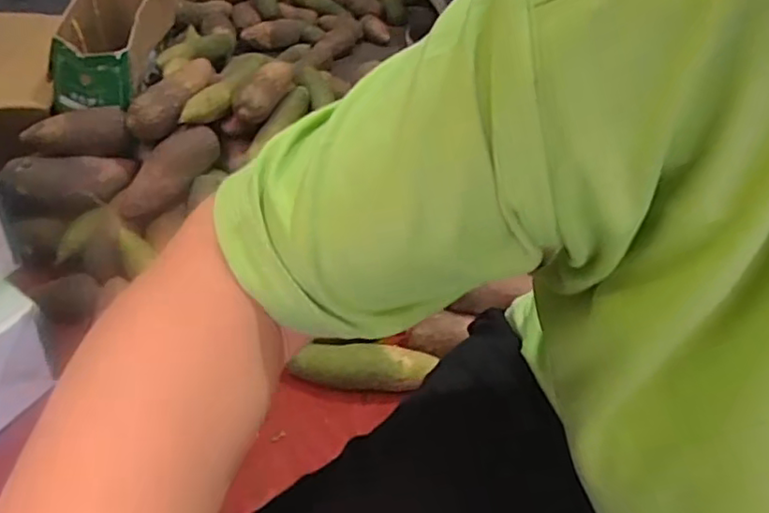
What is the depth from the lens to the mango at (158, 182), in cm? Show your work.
Edges: (209, 127), (125, 220)
Real span across the view ~ 18.4 cm
Apparent span = sqrt((209 - 125)**2 + (220 - 127)**2) = 125 px
Focal length ~ 600 px
Distance from the camera = focal length * real span / apparent span = 600 * 18.4 / 125 = 88.3 cm
